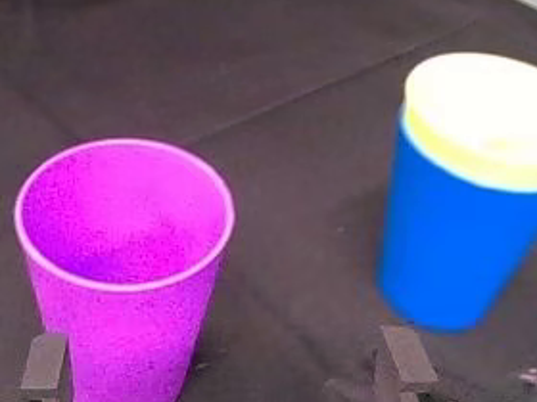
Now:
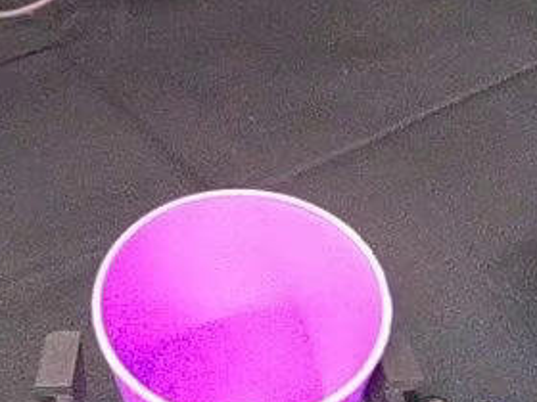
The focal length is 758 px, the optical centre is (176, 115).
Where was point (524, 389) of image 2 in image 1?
[348, 304]
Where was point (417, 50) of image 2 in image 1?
[282, 50]
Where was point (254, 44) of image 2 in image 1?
[145, 44]
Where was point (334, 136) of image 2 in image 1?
[210, 118]
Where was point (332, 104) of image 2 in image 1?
[210, 92]
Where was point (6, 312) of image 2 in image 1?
out of view
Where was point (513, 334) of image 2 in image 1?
[342, 263]
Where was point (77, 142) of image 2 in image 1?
out of view
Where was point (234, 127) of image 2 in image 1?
[126, 111]
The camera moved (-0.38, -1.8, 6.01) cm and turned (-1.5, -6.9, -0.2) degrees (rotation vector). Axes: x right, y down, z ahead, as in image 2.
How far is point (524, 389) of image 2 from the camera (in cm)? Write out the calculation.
Same point in image 1: (348, 304)
Lens distortion: small
Corrected for the turn = (348, 304) rotated by (1.5, 6.9, 0.2) degrees = (445, 290)
Disparity in y = 290 - 389 = -99 px
Pixels from centre = 290 - 115 = 175 px
Depth = (focal length * move down - pixels from centre * move ahead) / disparity = (758 * (-1.8) - 175 * 6.01) / (-99) = (-1364.4 - 1051.75) / (-99) = -2416.15 / (-99) = 24.4 cm
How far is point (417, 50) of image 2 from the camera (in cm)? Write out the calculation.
Same point in image 1: (282, 50)
Lens distortion: small
Corrected for the turn = (282, 50) rotated by (1.5, 6.9, 0.2) degrees = (378, 29)
Disparity in x = 378 - 417 = -39 px
Pixels from centre = 378 - 176 = 202 px
Depth = (focal length * move right - pixels from centre * move ahead) / disparity = (758 * (-0.38) - 202 * 6.01) / (-39) = (-288.04 - 1214.02) / (-39) = -1502.06 / (-39) = 38.5 cm
